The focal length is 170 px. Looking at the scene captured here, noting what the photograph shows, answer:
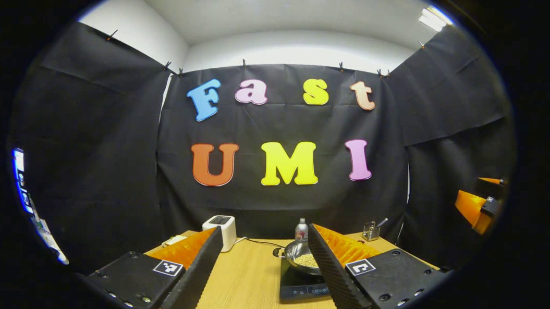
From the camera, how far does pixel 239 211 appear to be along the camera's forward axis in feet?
3.26

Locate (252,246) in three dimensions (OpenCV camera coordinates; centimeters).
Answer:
(-11.0, 52.8, 72.3)

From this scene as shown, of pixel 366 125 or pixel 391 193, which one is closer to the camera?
pixel 391 193

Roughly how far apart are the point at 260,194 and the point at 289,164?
275mm

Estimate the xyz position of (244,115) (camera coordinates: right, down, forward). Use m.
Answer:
(-0.209, -0.310, 1.118)

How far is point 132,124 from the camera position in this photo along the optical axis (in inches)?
30.79

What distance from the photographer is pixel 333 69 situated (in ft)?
3.82

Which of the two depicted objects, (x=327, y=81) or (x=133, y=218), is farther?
(x=327, y=81)

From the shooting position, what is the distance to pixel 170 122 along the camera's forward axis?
1064mm

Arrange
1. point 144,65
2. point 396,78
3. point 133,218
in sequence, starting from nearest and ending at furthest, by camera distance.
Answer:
point 133,218 → point 144,65 → point 396,78

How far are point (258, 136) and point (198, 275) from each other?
104.8cm

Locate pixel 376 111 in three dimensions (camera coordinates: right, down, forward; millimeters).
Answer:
(759, -367, 1040)

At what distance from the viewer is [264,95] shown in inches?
44.31

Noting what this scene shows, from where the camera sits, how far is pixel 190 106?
109.5 centimetres

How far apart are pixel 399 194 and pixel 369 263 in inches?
46.00

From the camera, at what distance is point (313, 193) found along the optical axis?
3.211 ft

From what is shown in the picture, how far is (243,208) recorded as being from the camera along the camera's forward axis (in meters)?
1.00

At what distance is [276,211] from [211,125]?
790mm

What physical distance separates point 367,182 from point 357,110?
57.2 cm

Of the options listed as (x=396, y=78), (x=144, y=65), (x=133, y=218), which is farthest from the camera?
(x=396, y=78)

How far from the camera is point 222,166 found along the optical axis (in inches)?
41.45

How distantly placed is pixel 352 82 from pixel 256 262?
1475mm
